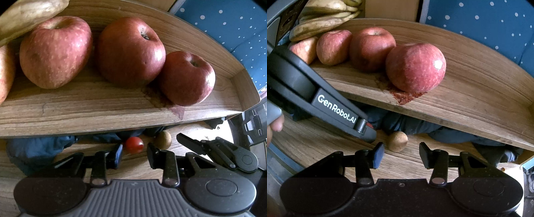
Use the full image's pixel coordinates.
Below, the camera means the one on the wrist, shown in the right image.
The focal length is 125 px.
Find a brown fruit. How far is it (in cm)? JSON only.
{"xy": [398, 141], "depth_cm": 15.5}
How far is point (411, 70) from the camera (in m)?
0.11
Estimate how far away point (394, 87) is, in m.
0.15
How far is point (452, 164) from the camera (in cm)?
8.7
